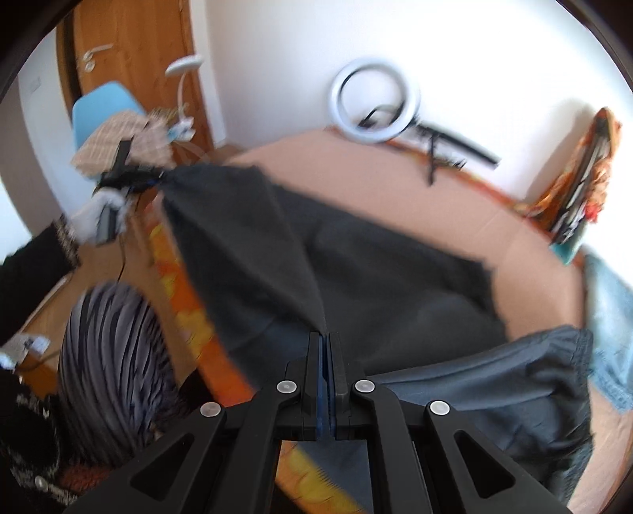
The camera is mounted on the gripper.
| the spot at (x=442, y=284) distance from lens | 10.0 inches |
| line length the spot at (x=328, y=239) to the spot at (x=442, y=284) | 5.8 inches |
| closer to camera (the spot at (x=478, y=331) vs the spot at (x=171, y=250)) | the spot at (x=478, y=331) |
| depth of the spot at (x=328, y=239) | 12.0 inches |
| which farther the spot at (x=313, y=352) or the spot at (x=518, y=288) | the spot at (x=518, y=288) |
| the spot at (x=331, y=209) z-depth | 13.9 inches |
